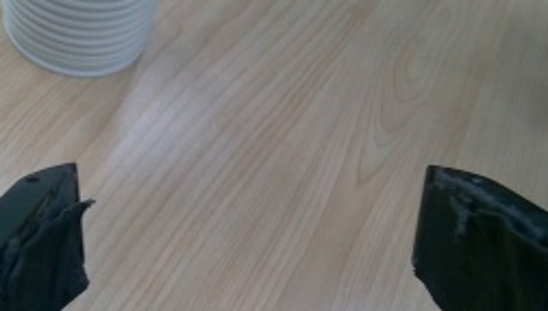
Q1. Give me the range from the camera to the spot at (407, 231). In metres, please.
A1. roughly 0.25 m

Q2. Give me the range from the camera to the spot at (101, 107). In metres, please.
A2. roughly 0.21 m

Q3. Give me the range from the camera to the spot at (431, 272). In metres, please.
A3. roughly 0.10 m

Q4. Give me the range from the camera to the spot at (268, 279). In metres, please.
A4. roughly 0.20 m

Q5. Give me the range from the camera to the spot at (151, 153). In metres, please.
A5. roughly 0.21 m

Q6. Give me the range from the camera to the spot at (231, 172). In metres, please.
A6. roughly 0.23 m

